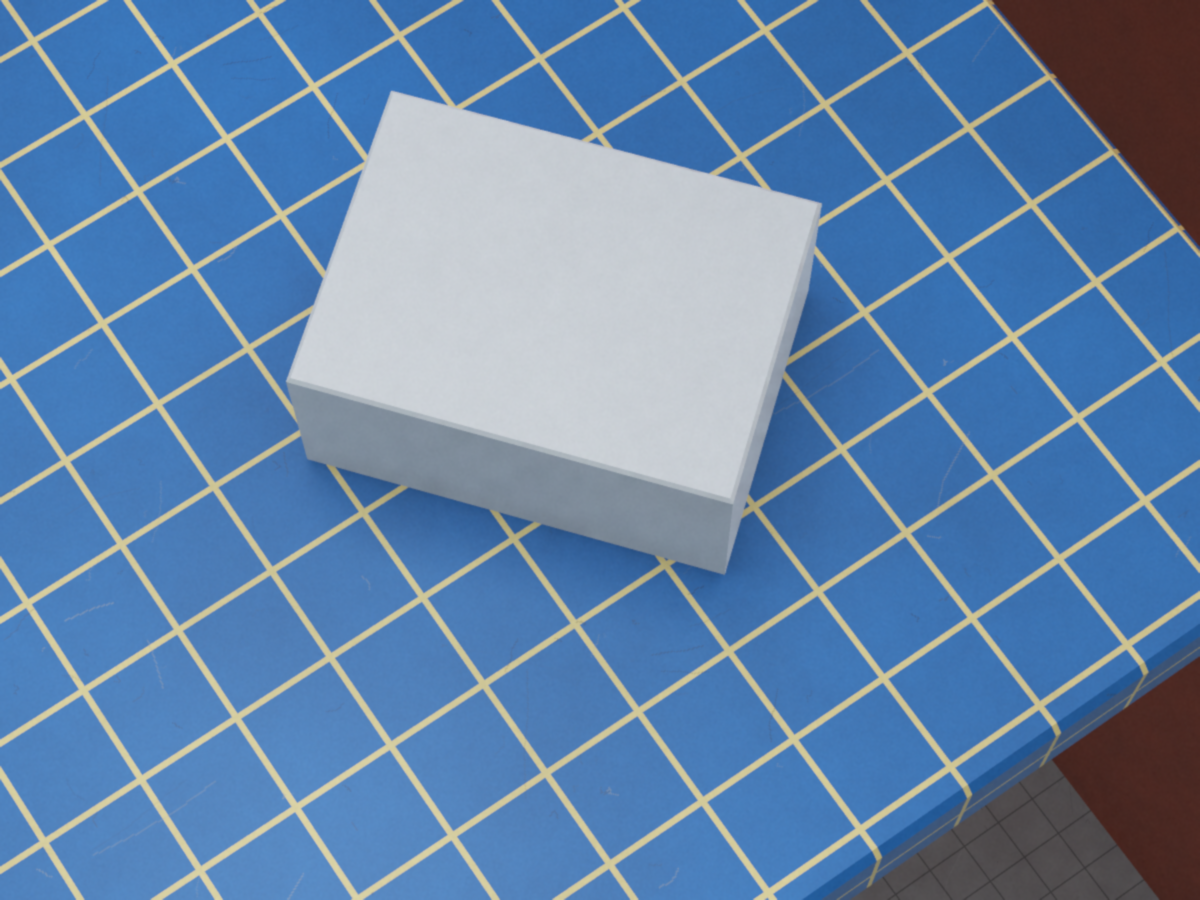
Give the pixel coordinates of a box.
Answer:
[554, 330]

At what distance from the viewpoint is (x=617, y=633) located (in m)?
0.60

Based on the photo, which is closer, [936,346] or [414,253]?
[414,253]

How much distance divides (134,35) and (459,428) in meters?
0.15

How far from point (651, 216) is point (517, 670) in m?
0.10

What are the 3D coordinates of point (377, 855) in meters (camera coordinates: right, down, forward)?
(-0.046, 0.084, 0.588)

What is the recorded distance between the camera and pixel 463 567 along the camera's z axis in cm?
61.1

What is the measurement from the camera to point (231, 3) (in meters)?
0.66

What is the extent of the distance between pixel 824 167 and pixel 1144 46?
0.37m

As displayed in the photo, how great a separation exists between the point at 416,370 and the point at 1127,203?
0.566ft

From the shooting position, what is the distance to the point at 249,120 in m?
0.65

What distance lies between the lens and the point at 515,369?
578 millimetres

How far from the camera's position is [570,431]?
0.57m

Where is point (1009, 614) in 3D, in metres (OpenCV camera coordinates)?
(0.087, 0.035, 0.606)

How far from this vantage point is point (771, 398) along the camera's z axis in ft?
1.98

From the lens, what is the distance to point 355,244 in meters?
0.59

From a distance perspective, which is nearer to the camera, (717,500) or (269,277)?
(717,500)

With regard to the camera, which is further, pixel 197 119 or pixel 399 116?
pixel 197 119
